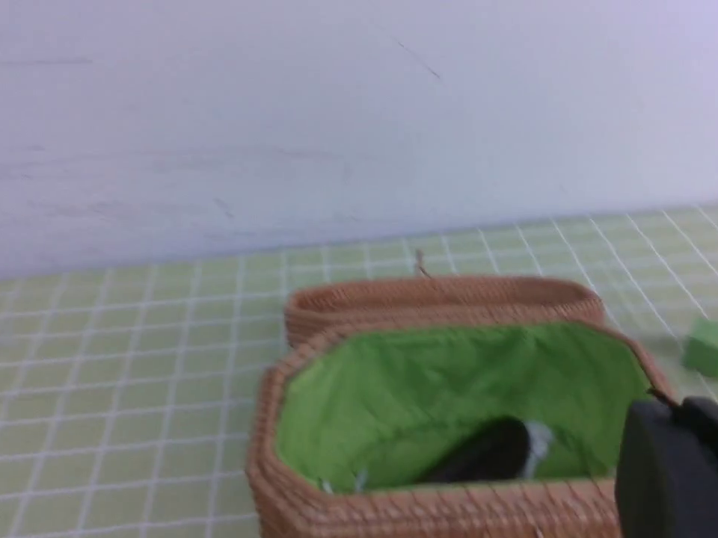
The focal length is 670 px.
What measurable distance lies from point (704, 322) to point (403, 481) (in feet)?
1.06

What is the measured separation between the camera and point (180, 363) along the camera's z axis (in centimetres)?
60.3

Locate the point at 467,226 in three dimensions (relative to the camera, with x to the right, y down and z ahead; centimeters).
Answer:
(12.6, -5.0, 78.4)

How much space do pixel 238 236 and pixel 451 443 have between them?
0.38 m

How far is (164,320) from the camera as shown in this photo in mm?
657

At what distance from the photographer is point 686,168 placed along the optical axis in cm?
78.3

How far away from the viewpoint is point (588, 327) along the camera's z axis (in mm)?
459

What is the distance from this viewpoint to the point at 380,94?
0.69 metres

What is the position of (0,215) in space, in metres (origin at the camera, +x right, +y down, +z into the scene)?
(-0.355, -0.053, 0.705)

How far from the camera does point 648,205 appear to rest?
2.633 feet

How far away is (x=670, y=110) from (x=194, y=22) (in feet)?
1.67

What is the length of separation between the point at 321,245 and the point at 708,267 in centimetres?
41.8

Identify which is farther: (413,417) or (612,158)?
(612,158)

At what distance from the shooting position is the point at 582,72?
0.70m

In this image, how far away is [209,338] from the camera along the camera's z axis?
2.064ft

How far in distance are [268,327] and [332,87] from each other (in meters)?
0.24

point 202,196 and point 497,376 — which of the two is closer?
point 497,376

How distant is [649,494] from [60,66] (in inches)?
25.74

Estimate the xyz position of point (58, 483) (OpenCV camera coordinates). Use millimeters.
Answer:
(-217, 156, 509)

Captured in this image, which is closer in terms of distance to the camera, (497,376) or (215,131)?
(497,376)

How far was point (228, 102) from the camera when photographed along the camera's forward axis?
0.67 metres
